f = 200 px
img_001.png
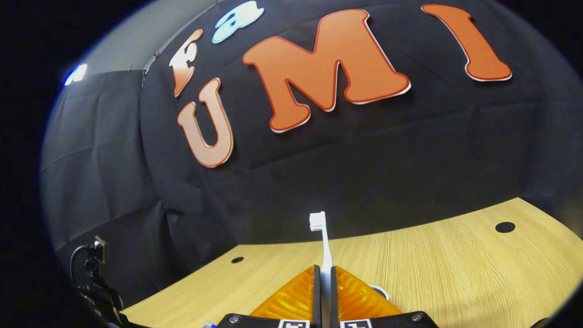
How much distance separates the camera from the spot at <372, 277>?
Around 0.292 m
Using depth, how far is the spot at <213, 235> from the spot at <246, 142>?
Around 0.432 m
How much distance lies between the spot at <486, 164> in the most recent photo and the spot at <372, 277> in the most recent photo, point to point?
Around 0.423 m
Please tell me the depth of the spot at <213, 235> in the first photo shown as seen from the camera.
Around 0.694 m
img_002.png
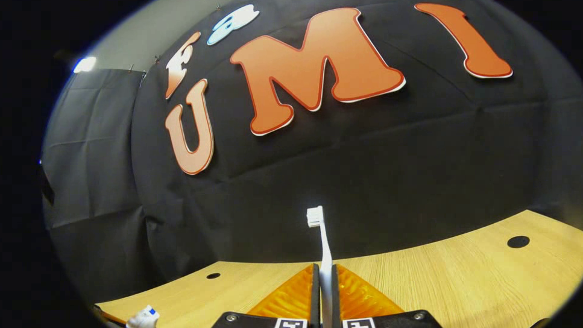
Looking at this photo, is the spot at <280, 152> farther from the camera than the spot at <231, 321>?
Yep
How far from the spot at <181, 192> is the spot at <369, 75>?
Around 0.709 m
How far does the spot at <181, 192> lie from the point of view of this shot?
Around 0.650 m
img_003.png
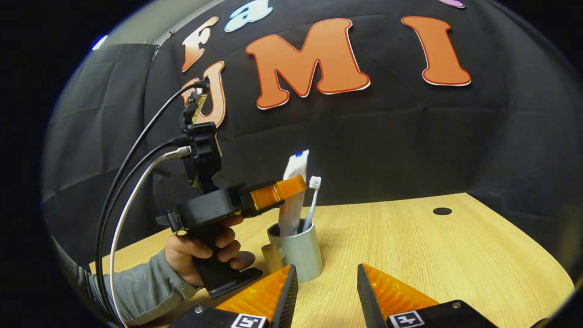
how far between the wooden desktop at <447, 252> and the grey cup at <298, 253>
Around 0.257 m
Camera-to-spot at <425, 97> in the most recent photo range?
Around 0.444 m
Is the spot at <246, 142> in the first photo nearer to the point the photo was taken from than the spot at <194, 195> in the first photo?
Yep
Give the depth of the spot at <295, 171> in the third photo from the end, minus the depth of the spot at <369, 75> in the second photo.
0.180 m
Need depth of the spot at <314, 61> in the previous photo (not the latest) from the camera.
Around 0.414 m
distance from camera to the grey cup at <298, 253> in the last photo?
Around 0.259 m
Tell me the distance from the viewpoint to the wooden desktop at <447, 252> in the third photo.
Around 0.226 m
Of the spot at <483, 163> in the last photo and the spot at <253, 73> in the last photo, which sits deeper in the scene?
The spot at <253, 73> in the last photo
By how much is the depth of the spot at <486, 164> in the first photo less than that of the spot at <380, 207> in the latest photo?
0.204 m
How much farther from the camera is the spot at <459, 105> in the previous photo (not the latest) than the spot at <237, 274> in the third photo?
0.091 m
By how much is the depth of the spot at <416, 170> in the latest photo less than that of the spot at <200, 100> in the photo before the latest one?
0.093 m
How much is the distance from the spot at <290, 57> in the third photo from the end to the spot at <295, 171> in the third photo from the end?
Around 0.361 m
